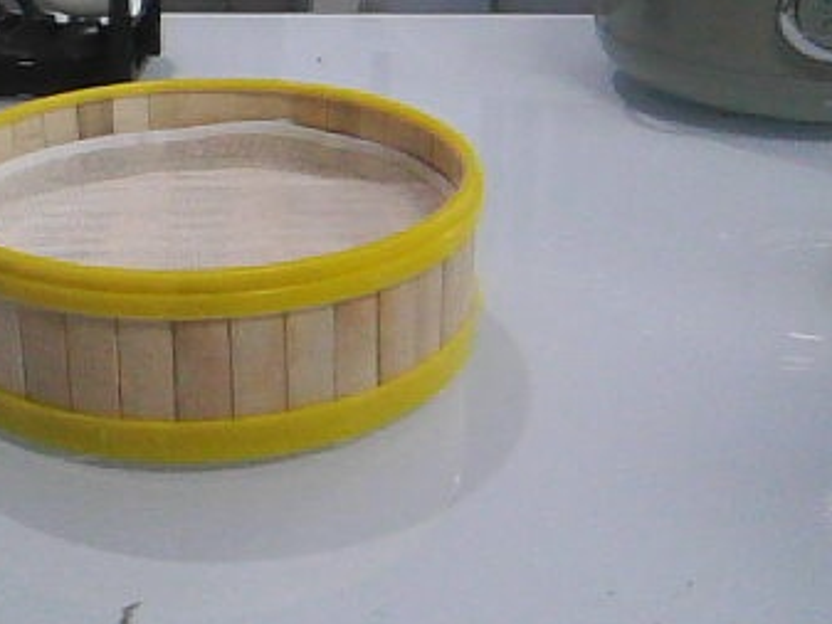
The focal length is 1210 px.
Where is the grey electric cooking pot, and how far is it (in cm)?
(830, 8), 63.6 cm
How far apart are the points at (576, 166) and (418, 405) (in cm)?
27.2
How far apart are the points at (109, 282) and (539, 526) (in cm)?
15.4
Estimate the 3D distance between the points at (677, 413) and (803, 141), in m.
0.327
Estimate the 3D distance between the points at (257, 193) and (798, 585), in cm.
28.0
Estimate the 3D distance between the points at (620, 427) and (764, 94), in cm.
32.1
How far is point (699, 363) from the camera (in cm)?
46.8
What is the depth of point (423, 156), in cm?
52.1
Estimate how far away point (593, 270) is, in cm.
54.1
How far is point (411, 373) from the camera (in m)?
0.420
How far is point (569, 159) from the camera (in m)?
0.671
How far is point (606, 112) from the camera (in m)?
0.746
